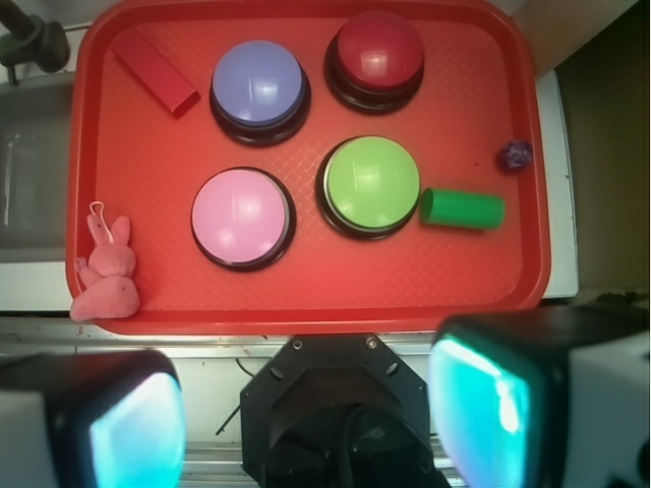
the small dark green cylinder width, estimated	0.029m
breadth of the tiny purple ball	0.029m
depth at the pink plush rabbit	0.261m
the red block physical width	0.031m
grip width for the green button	0.073m
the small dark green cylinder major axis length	0.066m
